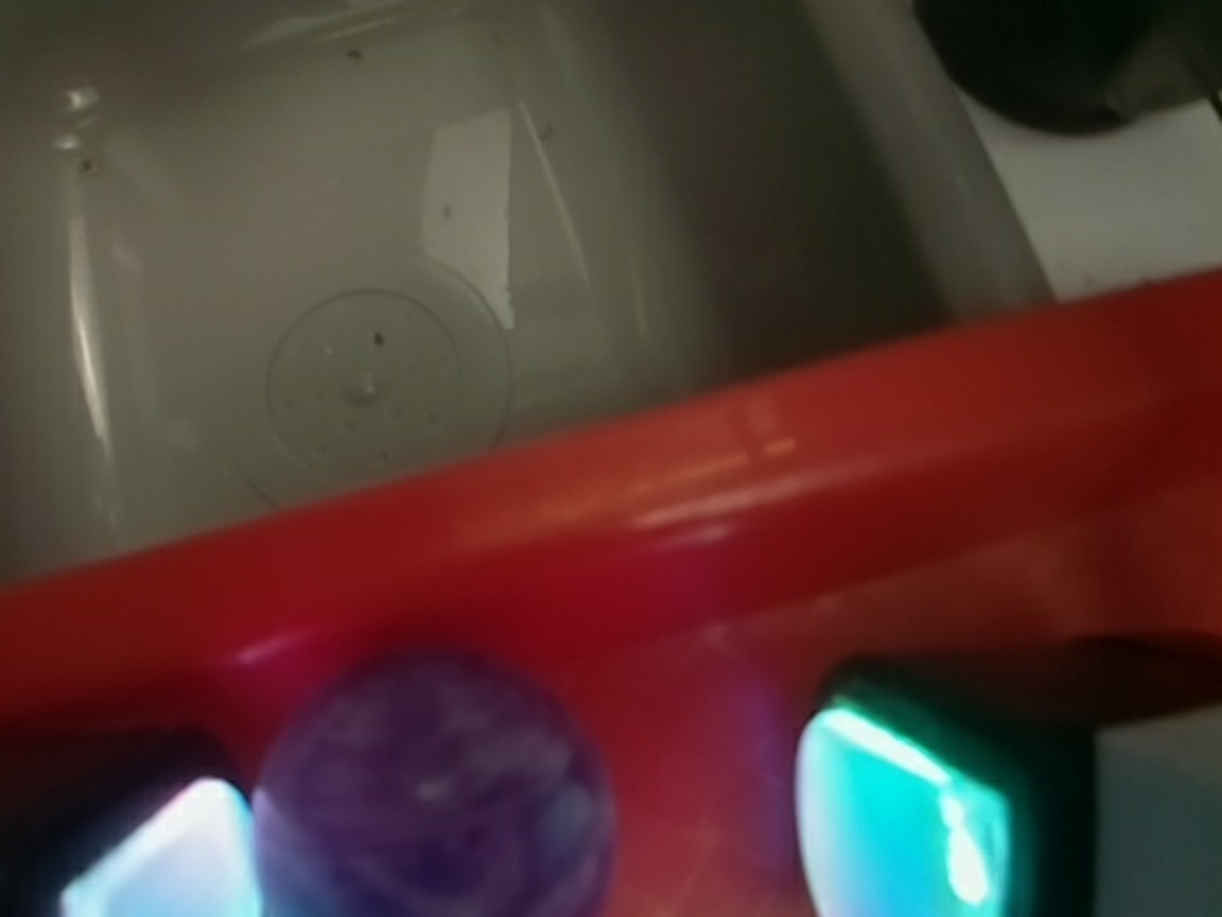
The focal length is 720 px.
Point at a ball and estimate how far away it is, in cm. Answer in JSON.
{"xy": [438, 807], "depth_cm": 4.2}
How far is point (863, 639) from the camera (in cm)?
6.5
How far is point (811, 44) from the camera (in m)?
0.09
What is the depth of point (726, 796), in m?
0.06
